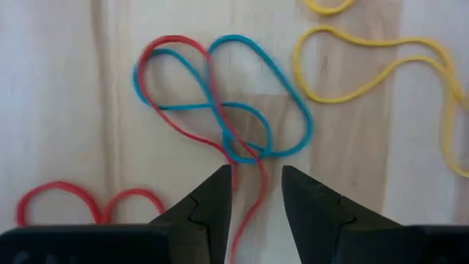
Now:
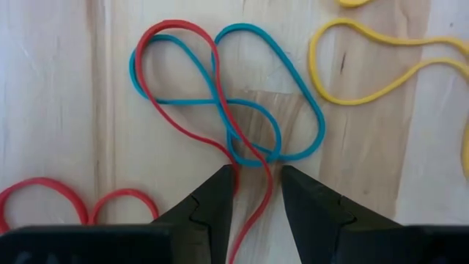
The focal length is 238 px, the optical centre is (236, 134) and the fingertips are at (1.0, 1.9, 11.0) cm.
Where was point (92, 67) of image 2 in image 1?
[100, 81]
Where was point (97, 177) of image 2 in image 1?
[107, 179]
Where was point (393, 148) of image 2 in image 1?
[377, 141]
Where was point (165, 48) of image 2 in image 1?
[164, 60]
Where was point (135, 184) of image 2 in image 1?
[141, 184]
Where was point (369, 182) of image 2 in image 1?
[357, 174]
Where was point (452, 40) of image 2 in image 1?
[425, 40]
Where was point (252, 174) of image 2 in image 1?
[247, 170]
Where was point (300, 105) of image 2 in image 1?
[288, 105]
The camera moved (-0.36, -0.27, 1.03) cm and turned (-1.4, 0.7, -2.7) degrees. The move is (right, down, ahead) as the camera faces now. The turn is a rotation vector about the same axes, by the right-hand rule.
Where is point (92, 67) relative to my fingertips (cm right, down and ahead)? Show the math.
Same point in image 1: (100, 81)
Lens distortion: small
Corrected for the turn = (100, 81) rotated by (1.4, -0.7, 2.7) degrees = (98, 68)
Disparity in x = 98 - 92 = 6 px, too small to triangulate
Estimated depth ≈ 9.3 cm
Right of the camera = (x - centre x) × depth / focal length = (92 - 236) × 9.3 / 238 = -5.6 cm
Down from the camera = (y - centre y) × depth / focal length = (67 - 134) × 9.3 / 238 = -2.6 cm
Offset = (right, down, depth) - fingertips = (-5.6, -2.6, 9.3) - (1.0, 1.9, 11.0) = (-6.6, -4.5, -1.7) cm
Would closing now pinch that exact spot? no
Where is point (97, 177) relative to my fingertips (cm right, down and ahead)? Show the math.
Same point in image 1: (107, 179)
Lens distortion: small
Corrected for the turn = (107, 179) rotated by (1.4, -0.7, 2.7) degrees = (102, 167)
Disparity in y = 167 - 177 = -10 px
Pixels from centre = 167 - 134 = 33 px
Depth = (focal length × move down - pixels from centre × move ahead) / disparity = (238 × (-0.27) - 33 × 1.03) / (-10) = (-64.26 - 33.99) / (-10) = -98.25 / (-10) = 9.8 cm
Right of the camera = (x - centre x) × depth / focal length = (97 - 236) × 9.8 / 238 = -5.7 cm
Down from the camera = (y - centre y) × depth / focal length = (177 - 134) × 9.8 / 238 = 1.8 cm
Offset = (right, down, depth) - fingertips = (-5.7, 1.8, 9.8) - (1.0, 1.9, 11.0) = (-6.7, -0.1, -1.2) cm
Would closing now pinch that exact spot? no
